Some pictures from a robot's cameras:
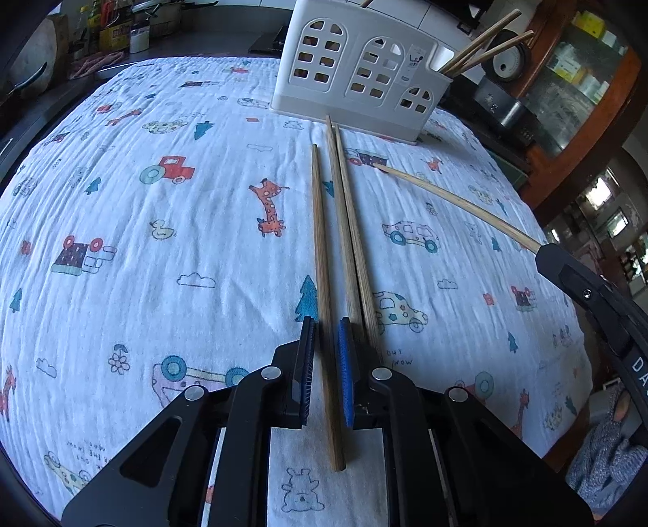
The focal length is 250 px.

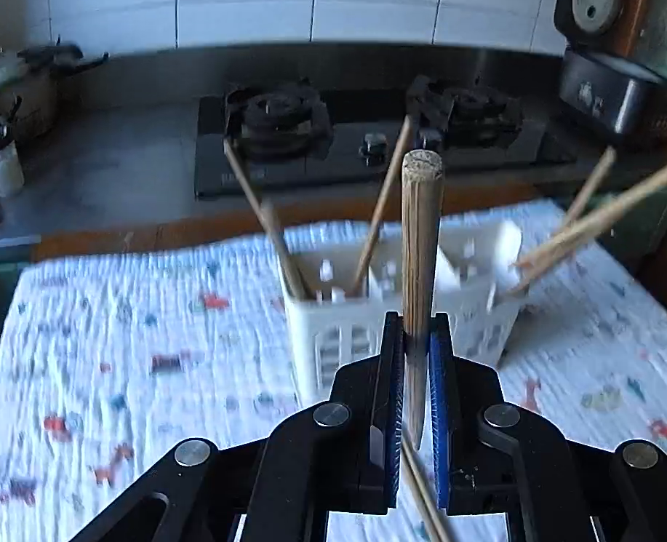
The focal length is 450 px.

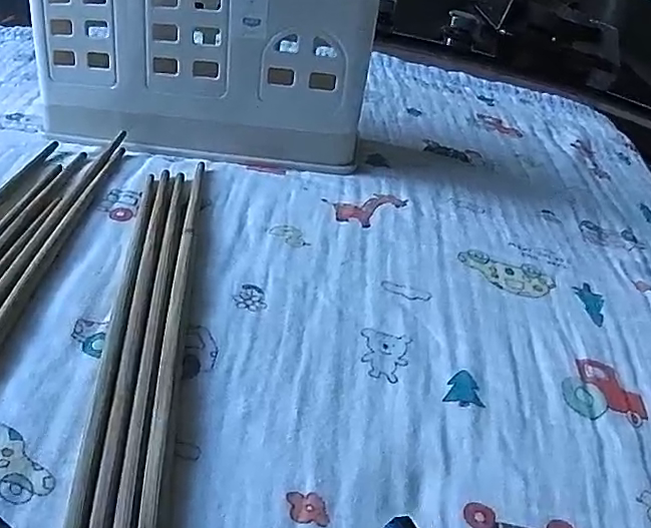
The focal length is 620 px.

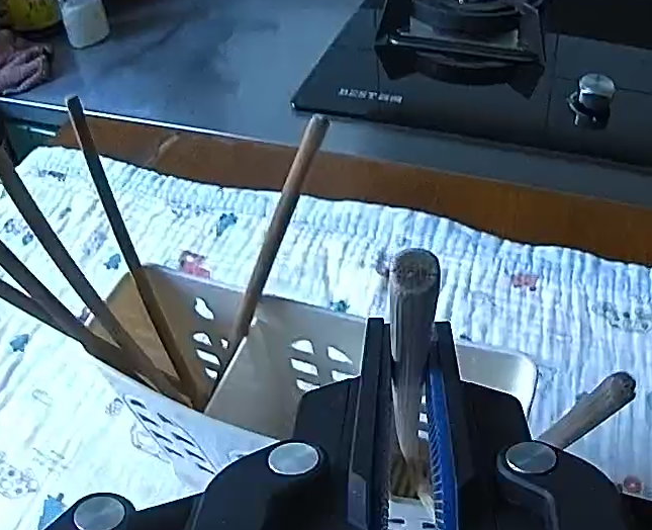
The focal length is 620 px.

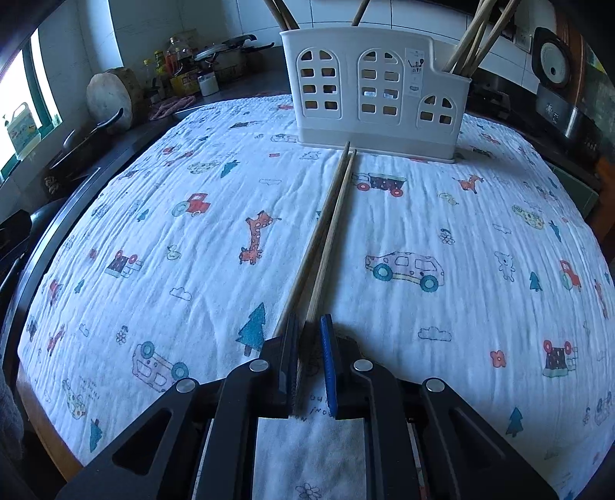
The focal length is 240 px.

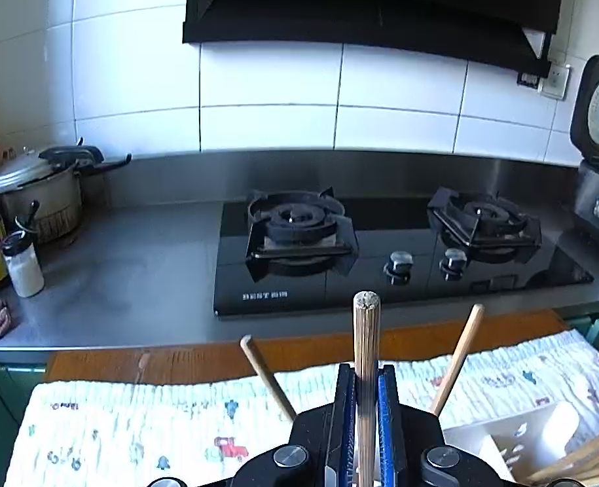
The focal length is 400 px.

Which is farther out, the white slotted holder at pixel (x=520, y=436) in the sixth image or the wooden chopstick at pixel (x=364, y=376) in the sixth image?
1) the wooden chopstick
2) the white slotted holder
2
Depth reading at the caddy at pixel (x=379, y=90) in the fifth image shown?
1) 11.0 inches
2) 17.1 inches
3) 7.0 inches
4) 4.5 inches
3
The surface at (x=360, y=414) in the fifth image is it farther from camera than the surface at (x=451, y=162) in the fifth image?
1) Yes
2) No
2
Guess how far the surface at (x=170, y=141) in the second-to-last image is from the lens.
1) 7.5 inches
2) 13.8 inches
2
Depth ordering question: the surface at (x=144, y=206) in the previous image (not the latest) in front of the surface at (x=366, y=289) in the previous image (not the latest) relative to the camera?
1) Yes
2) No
2
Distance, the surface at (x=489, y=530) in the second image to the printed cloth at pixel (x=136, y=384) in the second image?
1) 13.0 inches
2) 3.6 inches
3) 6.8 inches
1
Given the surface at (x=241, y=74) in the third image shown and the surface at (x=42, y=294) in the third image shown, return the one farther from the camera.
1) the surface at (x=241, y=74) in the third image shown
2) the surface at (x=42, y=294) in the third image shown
1
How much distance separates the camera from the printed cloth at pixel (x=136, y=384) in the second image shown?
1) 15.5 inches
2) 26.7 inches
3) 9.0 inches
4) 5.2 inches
1
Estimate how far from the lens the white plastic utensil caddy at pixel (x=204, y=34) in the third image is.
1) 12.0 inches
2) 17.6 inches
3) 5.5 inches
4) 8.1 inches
1
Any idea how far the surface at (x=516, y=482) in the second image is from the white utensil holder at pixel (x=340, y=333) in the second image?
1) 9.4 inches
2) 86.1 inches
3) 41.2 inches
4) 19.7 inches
1
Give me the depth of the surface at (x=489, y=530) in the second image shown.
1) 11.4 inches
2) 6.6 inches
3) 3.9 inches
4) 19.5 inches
1
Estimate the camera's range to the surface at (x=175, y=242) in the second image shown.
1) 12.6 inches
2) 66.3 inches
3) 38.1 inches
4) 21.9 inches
4
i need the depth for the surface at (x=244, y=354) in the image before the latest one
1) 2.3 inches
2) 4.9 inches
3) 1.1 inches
2
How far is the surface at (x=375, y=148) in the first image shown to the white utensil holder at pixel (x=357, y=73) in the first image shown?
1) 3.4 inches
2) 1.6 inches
1
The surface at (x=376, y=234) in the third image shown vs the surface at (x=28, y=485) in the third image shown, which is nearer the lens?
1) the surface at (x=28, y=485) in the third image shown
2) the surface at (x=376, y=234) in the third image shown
1
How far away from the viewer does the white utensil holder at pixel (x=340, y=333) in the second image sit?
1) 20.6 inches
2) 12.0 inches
2
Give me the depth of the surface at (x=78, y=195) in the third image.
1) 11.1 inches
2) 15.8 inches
1
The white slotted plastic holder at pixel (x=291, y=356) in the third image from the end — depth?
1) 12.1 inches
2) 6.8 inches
1
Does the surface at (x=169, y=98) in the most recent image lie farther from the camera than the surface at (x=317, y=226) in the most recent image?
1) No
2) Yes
2
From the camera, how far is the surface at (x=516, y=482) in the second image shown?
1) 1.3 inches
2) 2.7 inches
2
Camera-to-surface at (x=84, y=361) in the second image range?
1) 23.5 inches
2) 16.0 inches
2
